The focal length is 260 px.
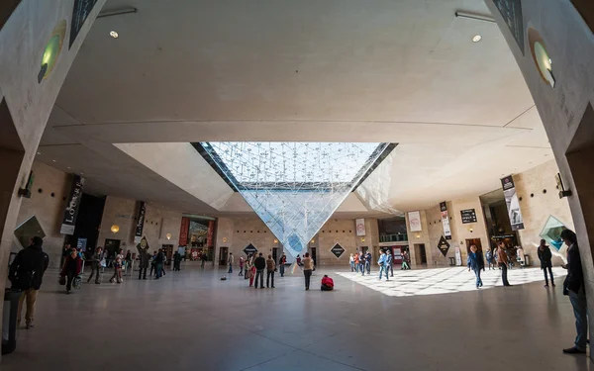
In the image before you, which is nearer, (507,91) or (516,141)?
(507,91)

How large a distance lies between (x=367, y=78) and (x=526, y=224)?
60.5 feet

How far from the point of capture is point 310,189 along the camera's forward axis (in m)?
22.4

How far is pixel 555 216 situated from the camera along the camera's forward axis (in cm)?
1603

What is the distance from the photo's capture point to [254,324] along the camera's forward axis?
15.8ft

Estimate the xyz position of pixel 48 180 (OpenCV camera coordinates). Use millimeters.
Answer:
(-15235, -303, 16141)

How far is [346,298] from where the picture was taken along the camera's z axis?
788cm

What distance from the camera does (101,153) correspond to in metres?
12.8

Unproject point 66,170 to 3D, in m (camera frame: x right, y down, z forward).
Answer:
(-14.41, -0.93, 16.52)

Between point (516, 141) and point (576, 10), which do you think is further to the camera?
point (516, 141)

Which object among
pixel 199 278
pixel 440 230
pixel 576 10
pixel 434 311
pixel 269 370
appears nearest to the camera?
pixel 576 10

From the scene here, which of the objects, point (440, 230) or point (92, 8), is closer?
point (92, 8)

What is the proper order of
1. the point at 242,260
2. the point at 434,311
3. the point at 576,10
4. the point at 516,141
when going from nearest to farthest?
the point at 576,10
the point at 434,311
the point at 516,141
the point at 242,260

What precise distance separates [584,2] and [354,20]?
3.87m

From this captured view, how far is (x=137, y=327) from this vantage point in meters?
4.57

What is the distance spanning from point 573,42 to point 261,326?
526 centimetres

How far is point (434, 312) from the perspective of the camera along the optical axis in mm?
5633

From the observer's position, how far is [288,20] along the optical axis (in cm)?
506

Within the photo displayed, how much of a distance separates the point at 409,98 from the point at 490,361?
258 inches

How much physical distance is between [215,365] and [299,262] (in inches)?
675

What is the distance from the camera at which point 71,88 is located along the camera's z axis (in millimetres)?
7109

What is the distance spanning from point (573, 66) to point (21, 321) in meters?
8.46

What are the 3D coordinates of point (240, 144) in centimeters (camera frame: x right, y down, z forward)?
(-377, -269, 1747)
